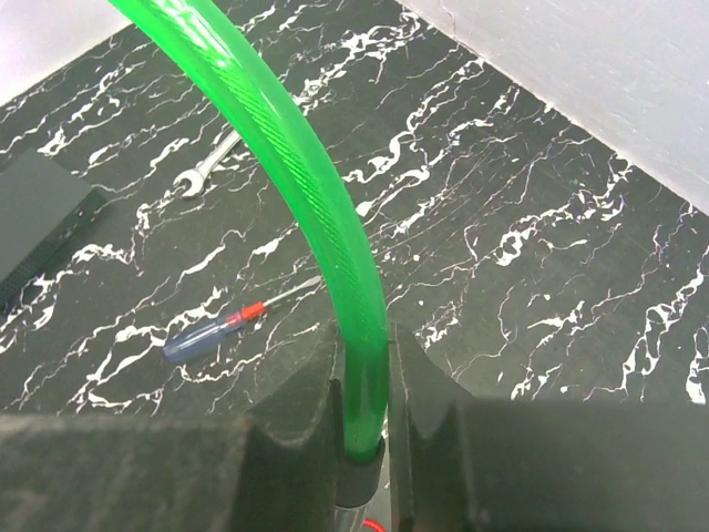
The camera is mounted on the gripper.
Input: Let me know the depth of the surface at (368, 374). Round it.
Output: 12 centimetres.
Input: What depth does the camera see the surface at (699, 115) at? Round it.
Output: 44 centimetres.
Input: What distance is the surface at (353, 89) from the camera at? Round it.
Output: 59 centimetres.
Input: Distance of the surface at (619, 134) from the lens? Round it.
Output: 52 centimetres.
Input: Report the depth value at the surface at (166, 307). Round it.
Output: 49 centimetres.
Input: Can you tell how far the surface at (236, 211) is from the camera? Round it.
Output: 53 centimetres.
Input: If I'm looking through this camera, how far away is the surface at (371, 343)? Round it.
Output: 12 centimetres.
